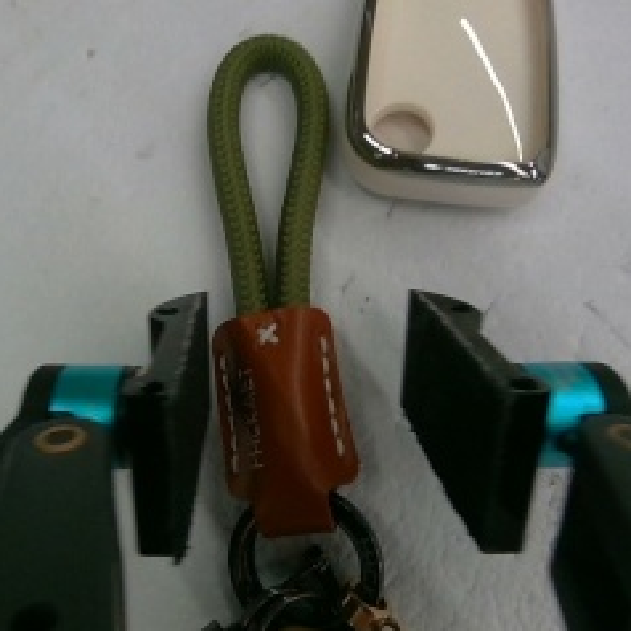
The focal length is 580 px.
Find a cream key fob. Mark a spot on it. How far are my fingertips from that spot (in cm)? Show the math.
Where the fingertips would meet: pixel (294, 351), depth ~ 11.2 cm
Cream key fob: pixel (449, 125), depth ~ 10.8 cm
Forward = object depth - fingertip depth = 10.8 - 11.2 = -0.4 cm
Right of the fingertips ~ 2.9 cm
Down from the fingertips ~ -4.2 cm
Total distance = sqrt(forward**2 + right**2 + down**2) = sqrt((-0.4)**2 + 2.9**2 + (-4.2)**2) = 5.1 cm
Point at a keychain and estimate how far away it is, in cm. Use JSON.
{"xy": [290, 454], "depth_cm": 9.6}
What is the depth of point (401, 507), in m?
0.106
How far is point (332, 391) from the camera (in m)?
0.101
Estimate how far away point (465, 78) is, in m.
0.111
